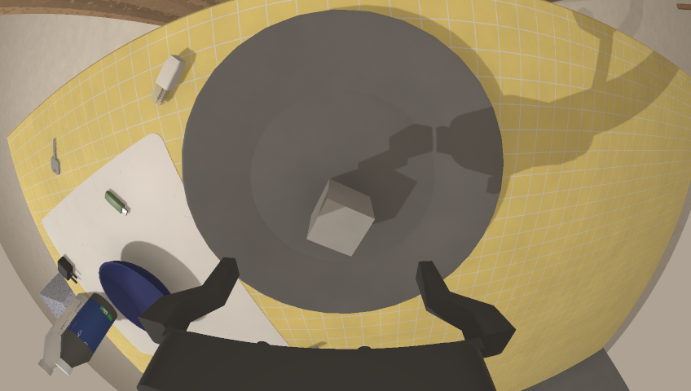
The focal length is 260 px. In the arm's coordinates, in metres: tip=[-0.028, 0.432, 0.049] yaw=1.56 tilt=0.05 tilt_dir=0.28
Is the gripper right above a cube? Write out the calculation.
Cube: pixel (341, 218)
Spot straight below the gripper: (328, 229)
Gap right in the image ≈ 0.009 m
Gap up in the image ≈ 0.008 m
Image right, in the arm's axes = (cos(yaw), sin(yaw)) = (cos(1.56), sin(1.56)) = (0.011, 1.000)
Image up, in the arm's axes = (-sin(yaw), cos(yaw)) = (-1.000, 0.011)
Move = gap right × image right + gap up × image up = 0.009 × (0.011, 1.000) + 0.008 × (-1.000, 0.011) = (-0.008, 0.009) m
Goal = tip + move = (-0.028, 0.432) + (-0.008, 0.009) = (-0.036, 0.441) m
Length of the move = √((-0.008)² + 0.009²) = 0.012 m
Lined up (within 0.02 m)? 0.012 < 0.02, so yes
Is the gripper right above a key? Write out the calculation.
Key: pixel (55, 160)
Spot straight below the gripper: (328, 229)
Gap right in the image ≈ -0.353 m
Gap up in the image ≈ 0.056 m
Image right, in the arm's axes = (cos(yaw), sin(yaw)) = (cos(1.56), sin(1.56)) = (0.011, 1.000)
Image up, in the arm's axes = (-sin(yaw), cos(yaw)) = (-1.000, 0.011)
Move = gap right × image right + gap up × image up = -0.353 × (0.011, 1.000) + 0.056 × (-1.000, 0.011) = (-0.060, -0.352) m
Goal = tip + move = (-0.028, 0.432) + (-0.060, -0.352) = (-0.088, 0.080) m
Length of the move = √((-0.060)² + (-0.352)²) = 0.357 m
Lined up (within 0.02 m)? 0.357 ≥ 0.02, so no
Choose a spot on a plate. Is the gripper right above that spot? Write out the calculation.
Plate: pixel (352, 133)
Spot straight below the gripper: (328, 229)
Gap right in the image ≈ 0.016 m
Gap up in the image ≈ 0.059 m
Image right, in the arm's axes = (cos(yaw), sin(yaw)) = (cos(1.56), sin(1.56)) = (0.011, 1.000)
Image up, in the arm's axes = (-sin(yaw), cos(yaw)) = (-1.000, 0.011)
Move = gap right × image right + gap up × image up = 0.016 × (0.011, 1.000) + 0.059 × (-1.000, 0.011) = (-0.059, 0.017) m
Goal = tip + move = (-0.028, 0.432) + (-0.059, 0.017) = (-0.087, 0.449) m
Length of the move = √((-0.059)² + 0.017²) = 0.061 m
Lined up (within 0.02 m)? 0.061 ≥ 0.02, so no
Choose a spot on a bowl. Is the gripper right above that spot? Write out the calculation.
Bowl: pixel (130, 288)
Spot straight below the gripper: (328, 229)
Gap right in the image ≈ -0.281 m
Gap up in the image ≈ -0.132 m
Image right, in the arm's axes = (cos(yaw), sin(yaw)) = (cos(1.56), sin(1.56)) = (0.011, 1.000)
Image up, in the arm's axes = (-sin(yaw), cos(yaw)) = (-1.000, 0.011)
Move = gap right × image right + gap up × image up = -0.281 × (0.011, 1.000) + (-0.132) × (-1.000, 0.011) = (0.129, -0.282) m
Goal = tip + move = (-0.028, 0.432) + (0.129, -0.282) = (0.101, 0.150) m
Length of the move = √(0.129² + (-0.282)²) = 0.310 m
Lined up (within 0.02 m)? 0.310 ≥ 0.02, so no
